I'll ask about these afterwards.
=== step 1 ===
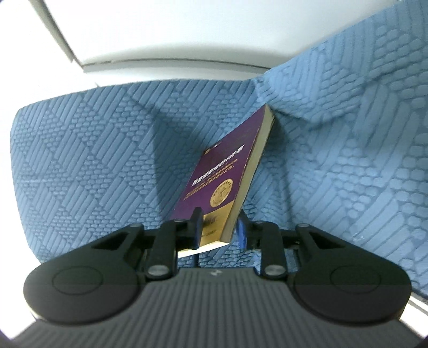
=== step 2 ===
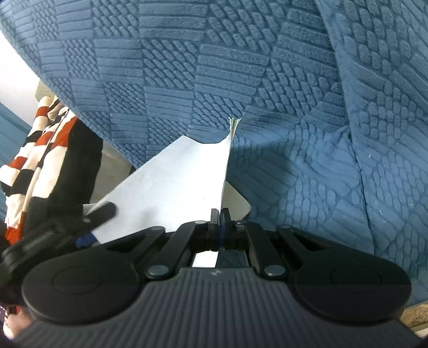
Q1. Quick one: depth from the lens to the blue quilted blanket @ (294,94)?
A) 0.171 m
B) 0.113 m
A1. A) 0.171 m

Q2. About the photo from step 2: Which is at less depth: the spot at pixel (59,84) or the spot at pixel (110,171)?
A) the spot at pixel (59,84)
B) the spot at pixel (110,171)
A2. A) the spot at pixel (59,84)

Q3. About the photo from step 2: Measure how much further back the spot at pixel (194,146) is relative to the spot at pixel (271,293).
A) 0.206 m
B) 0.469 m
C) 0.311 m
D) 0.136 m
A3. A) 0.206 m

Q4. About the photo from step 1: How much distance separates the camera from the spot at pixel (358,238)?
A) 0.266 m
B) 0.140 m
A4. B) 0.140 m

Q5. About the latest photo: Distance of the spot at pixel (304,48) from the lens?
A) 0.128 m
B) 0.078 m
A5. A) 0.128 m

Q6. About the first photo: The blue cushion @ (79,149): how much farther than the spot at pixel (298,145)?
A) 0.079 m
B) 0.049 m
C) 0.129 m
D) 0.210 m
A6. B) 0.049 m

